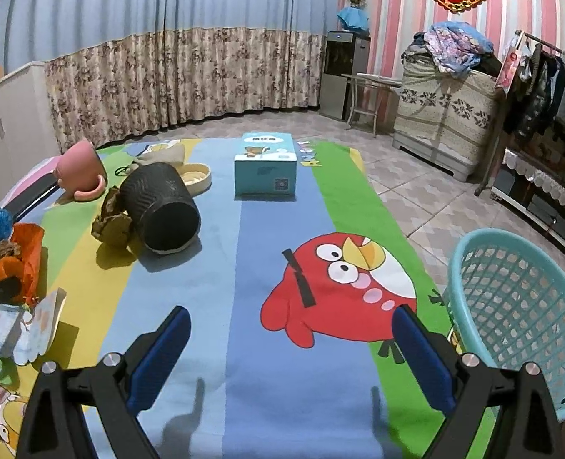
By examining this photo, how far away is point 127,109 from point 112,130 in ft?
0.73

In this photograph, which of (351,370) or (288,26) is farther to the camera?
(288,26)

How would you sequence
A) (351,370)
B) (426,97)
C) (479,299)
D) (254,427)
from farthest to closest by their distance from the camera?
(426,97), (479,299), (351,370), (254,427)

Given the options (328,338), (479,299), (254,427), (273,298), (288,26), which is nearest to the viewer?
(254,427)

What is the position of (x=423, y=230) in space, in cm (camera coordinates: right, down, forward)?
(66.6, 0.5, 108.9)

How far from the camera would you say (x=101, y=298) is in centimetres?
17.2

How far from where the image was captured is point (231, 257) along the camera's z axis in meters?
0.22

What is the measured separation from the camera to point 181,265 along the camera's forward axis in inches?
8.29

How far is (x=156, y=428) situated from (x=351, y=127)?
2.69 metres

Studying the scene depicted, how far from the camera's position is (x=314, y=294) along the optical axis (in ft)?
0.64

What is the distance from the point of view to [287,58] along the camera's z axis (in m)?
2.33

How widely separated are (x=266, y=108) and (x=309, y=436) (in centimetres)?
307.6

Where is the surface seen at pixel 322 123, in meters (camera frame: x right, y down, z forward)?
(0.404, -1.081, 2.439)

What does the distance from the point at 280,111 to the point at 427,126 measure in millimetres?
1682

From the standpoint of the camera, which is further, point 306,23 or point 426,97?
point 306,23

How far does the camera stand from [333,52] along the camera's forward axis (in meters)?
2.31

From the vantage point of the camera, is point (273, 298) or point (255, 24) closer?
point (273, 298)

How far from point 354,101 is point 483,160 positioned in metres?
1.41

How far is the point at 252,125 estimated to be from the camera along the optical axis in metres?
2.25

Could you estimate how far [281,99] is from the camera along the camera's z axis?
2620mm

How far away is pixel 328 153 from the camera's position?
421 mm

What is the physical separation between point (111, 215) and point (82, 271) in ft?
0.21

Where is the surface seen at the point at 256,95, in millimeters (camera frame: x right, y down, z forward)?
(-281, -1436, 2472)
